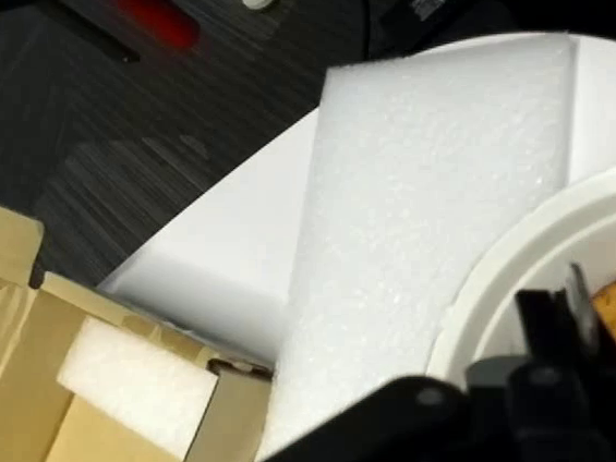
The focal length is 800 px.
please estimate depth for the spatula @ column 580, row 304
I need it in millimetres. 151
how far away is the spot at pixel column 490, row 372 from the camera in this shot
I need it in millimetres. 137
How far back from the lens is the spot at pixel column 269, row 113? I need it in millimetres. 1525
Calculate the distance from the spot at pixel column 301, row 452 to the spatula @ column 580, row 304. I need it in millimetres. 72
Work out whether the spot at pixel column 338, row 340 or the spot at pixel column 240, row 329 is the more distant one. spot at pixel column 240, row 329
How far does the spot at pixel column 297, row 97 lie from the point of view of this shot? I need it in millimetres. 1497
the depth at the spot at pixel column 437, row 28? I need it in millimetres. 1303
